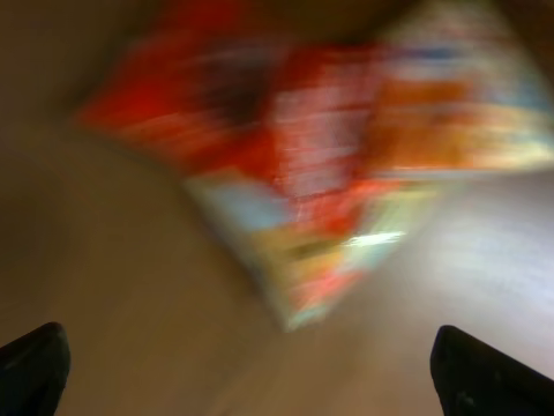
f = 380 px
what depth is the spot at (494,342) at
~29.4 cm.

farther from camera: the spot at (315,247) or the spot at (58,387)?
The spot at (315,247).

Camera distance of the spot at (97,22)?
~24.6 cm.

